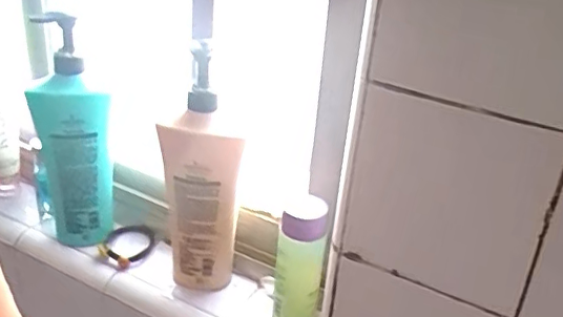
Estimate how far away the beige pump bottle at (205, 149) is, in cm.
62.8
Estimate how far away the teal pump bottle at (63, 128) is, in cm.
68.7
